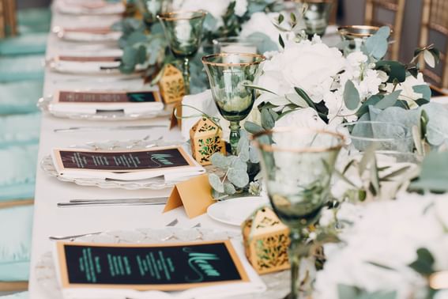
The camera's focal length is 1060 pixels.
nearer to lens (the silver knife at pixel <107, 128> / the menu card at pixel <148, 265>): menu card
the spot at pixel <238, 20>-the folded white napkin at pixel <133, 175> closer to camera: folded white napkin at pixel <133, 175>
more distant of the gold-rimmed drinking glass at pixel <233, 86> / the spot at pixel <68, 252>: gold-rimmed drinking glass at pixel <233, 86>
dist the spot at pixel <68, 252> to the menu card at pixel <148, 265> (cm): 10
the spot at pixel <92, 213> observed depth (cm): 143
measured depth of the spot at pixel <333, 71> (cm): 147
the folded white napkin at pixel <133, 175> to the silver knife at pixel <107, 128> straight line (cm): 34
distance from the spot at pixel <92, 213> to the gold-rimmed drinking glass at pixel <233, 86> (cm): 26
